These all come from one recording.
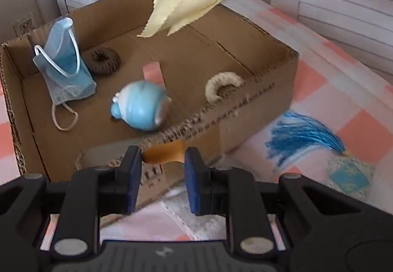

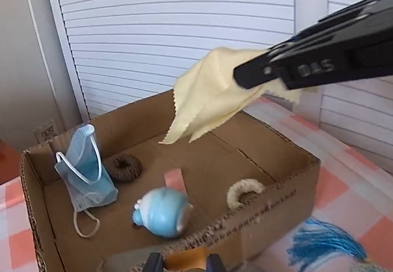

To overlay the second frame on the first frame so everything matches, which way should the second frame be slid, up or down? up
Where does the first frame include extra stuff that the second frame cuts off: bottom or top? bottom
